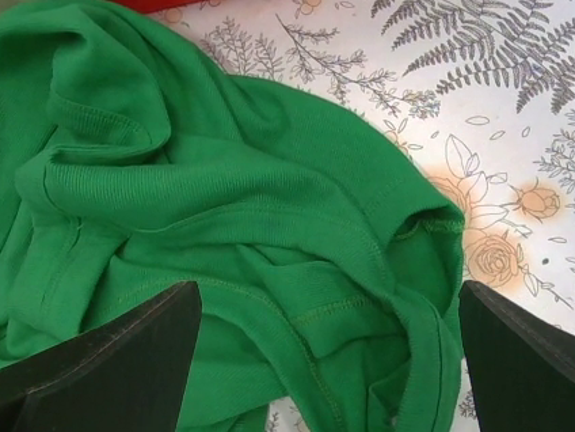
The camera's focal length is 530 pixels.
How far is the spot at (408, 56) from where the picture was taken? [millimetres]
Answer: 306 millimetres
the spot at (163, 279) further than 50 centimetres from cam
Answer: nope
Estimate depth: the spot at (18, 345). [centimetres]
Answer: 30.5 centimetres
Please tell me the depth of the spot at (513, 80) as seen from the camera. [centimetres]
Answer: 28.6 centimetres
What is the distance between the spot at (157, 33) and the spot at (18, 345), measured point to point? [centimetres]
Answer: 18.9 centimetres
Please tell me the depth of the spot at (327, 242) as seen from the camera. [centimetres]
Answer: 25.9 centimetres
